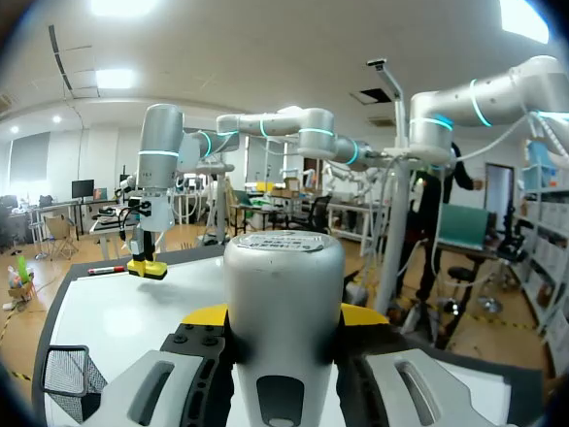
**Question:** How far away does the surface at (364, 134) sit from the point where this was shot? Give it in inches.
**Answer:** 179.8 in

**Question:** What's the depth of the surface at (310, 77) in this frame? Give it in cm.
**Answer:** 248.9 cm

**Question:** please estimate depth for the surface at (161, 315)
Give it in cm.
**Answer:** 33.8 cm

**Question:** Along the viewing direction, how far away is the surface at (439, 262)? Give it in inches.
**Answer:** 53.1 in

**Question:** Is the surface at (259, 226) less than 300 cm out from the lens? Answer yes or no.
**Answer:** no

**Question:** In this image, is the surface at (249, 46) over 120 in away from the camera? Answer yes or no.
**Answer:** no

